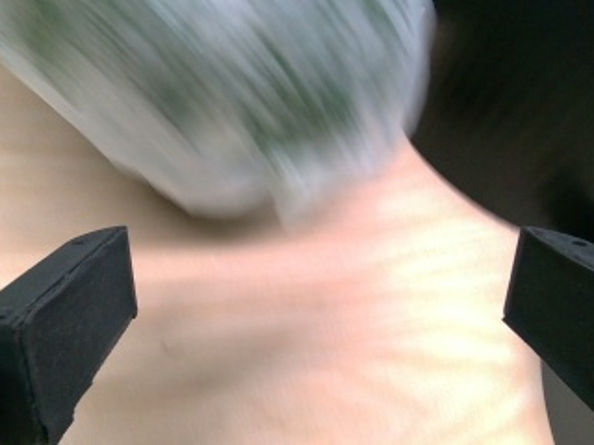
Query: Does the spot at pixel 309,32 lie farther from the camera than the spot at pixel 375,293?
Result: nope
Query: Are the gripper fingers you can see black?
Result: Yes, they're black.
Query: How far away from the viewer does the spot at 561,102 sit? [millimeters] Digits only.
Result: 188
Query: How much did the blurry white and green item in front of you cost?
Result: I can't tell what it cost from this photo.
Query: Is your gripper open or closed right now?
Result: My gripper is open, with its two fingers well apart.
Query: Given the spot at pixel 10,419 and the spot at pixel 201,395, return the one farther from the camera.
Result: spot at pixel 201,395
